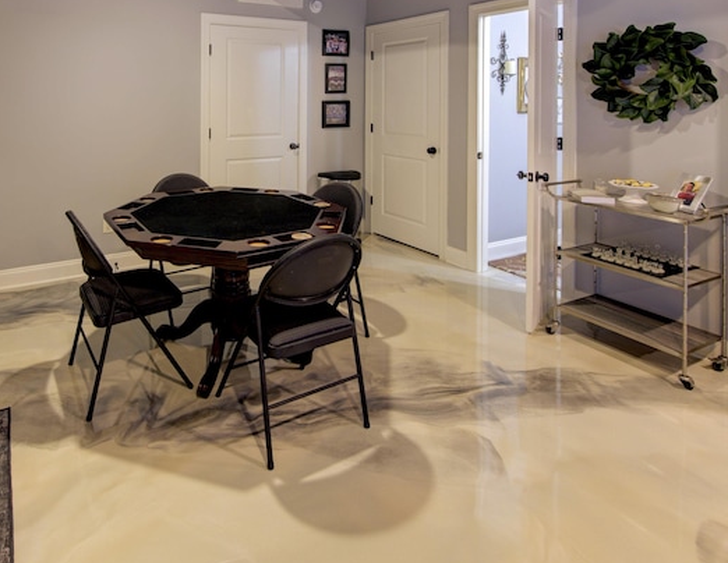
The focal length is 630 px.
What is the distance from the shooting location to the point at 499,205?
225 inches

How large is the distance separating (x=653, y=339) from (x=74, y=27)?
458 centimetres

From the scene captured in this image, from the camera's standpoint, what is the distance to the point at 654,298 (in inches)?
148

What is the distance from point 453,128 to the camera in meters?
5.38

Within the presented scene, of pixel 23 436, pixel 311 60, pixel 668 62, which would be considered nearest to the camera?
pixel 23 436

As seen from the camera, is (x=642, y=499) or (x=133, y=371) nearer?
(x=642, y=499)

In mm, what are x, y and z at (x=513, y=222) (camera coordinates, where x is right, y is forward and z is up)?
(1387, 5851, 551)

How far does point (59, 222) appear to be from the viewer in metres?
4.93

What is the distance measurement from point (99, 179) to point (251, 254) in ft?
10.1

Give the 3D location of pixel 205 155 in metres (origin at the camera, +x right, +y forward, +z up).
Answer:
(-1.41, 5.53, 1.12)

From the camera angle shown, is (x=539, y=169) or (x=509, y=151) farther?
(x=509, y=151)

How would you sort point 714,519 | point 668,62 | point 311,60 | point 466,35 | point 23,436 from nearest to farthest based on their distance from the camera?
point 714,519 < point 23,436 < point 668,62 < point 466,35 < point 311,60

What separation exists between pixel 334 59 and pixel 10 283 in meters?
3.53

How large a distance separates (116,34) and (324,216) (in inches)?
113

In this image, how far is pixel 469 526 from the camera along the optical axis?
2174 mm

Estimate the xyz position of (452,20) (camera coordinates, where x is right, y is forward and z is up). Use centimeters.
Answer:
(73, 517, 217)

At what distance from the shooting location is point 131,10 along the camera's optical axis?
194 inches

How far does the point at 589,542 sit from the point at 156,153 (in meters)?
4.46

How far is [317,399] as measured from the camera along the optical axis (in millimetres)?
3083

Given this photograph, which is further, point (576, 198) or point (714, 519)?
point (576, 198)

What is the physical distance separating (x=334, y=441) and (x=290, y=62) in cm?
421

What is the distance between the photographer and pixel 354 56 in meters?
6.23

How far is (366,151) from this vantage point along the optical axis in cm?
646
